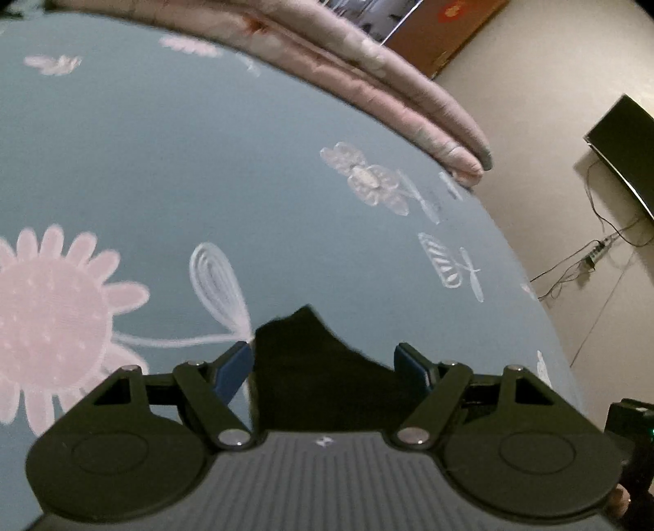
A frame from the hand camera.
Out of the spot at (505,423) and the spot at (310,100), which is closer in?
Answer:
It's the spot at (505,423).
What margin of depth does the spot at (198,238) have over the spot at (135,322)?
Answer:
Depth difference is 6.5 cm.
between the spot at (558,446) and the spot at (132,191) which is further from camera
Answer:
The spot at (132,191).
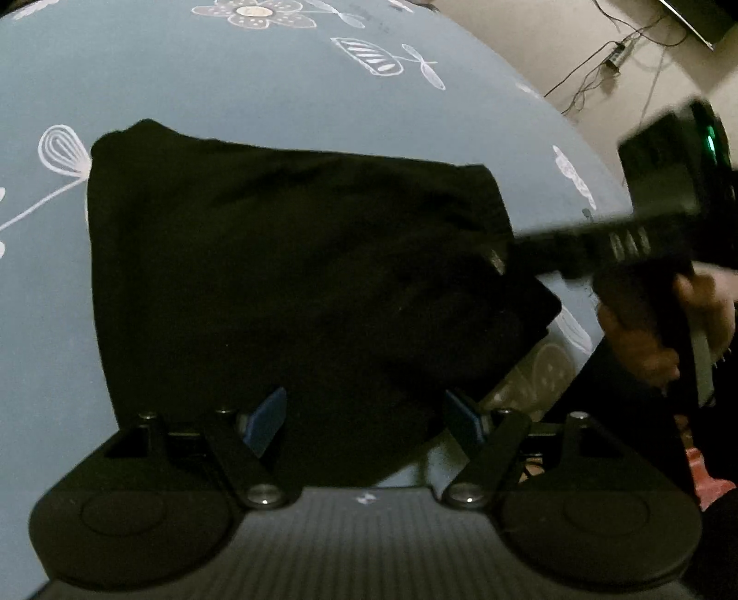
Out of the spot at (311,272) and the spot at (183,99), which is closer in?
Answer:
It's the spot at (311,272).
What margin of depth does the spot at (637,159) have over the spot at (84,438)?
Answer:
Depth difference is 3.4 cm.
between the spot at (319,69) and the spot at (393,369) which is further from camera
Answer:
The spot at (319,69).
